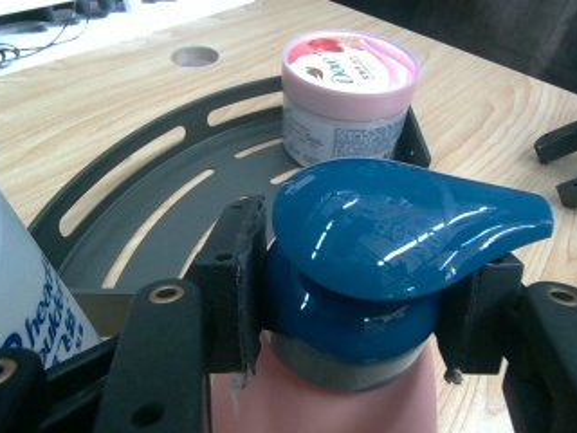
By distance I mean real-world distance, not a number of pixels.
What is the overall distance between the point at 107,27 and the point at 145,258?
2014mm

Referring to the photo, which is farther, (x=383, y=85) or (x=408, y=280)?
(x=383, y=85)

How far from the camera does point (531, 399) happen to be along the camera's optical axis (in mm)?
65

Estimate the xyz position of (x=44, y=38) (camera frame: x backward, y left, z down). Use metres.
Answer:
(-1.764, 1.077, -0.785)

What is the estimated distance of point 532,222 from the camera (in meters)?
0.072

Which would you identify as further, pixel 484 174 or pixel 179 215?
pixel 484 174

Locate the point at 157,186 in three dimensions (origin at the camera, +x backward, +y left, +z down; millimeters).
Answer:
(-277, 91, -21)

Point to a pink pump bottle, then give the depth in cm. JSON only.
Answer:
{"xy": [329, 399], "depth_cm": 8.8}

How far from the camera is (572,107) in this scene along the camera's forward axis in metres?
0.383

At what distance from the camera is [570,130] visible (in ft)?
0.960

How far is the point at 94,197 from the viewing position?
266 millimetres

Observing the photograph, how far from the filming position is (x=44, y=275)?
0.290 feet

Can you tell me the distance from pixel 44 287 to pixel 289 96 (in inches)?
8.41

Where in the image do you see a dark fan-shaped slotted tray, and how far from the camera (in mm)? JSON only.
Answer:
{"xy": [146, 201], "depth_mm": 267}

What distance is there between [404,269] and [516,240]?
2.3 centimetres

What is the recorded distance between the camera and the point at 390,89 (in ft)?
0.807

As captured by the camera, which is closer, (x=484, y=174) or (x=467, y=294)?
(x=467, y=294)

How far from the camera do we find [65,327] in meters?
0.096

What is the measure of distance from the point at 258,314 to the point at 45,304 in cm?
4.6

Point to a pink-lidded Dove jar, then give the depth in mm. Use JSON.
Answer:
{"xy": [350, 85], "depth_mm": 246}
